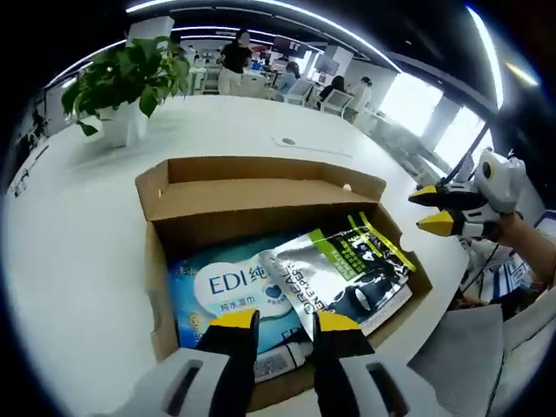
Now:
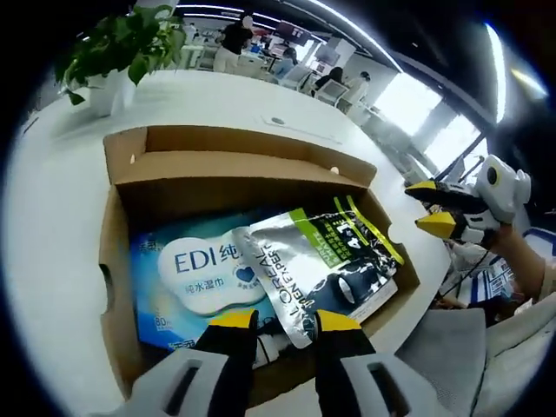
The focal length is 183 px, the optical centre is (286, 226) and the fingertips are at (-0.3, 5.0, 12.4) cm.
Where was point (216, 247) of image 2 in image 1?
[246, 269]
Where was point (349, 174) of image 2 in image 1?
[361, 190]
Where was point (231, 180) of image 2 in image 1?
[255, 210]
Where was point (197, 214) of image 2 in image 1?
[226, 241]
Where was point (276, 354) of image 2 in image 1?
[303, 359]
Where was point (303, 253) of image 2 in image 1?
[323, 269]
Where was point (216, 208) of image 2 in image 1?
[243, 234]
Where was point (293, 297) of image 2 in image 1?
[316, 308]
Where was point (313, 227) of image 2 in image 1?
[330, 245]
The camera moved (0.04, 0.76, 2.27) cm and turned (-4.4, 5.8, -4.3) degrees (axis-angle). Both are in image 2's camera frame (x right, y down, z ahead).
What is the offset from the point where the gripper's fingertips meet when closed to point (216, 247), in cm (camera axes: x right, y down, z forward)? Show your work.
Same point in image 1: (246, 269)
Lens distortion: small
Without the rotation = (246, 269) rotated by (4.4, -5.8, 4.3) degrees = (224, 252)
Disparity in x = 224 - 216 = 8 px, too small to triangulate
Depth ~ 15.4 cm
Right of the camera ~ -6.2 cm
Down from the camera ~ 1.8 cm
Offset = (right, down, depth) - fingertips = (-6.2, 1.8, 15.4) - (-0.3, 5.0, 12.4) = (-5.9, -3.2, 3.0) cm
Between the fingers? no
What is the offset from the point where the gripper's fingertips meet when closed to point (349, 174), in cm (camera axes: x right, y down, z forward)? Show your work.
Same point in image 1: (361, 190)
Lens distortion: small
Without the rotation = (361, 190) rotated by (4.4, -5.8, 4.3) degrees = (344, 182)
Disparity in y = 182 - 174 = 8 px, too small to triangulate
Depth ~ 27.1 cm
Right of the camera ~ 10.1 cm
Down from the camera ~ -8.3 cm
Offset = (right, down, depth) - fingertips = (10.1, -8.3, 27.1) - (-0.3, 5.0, 12.4) = (10.4, -13.3, 14.7) cm
Between the fingers? no
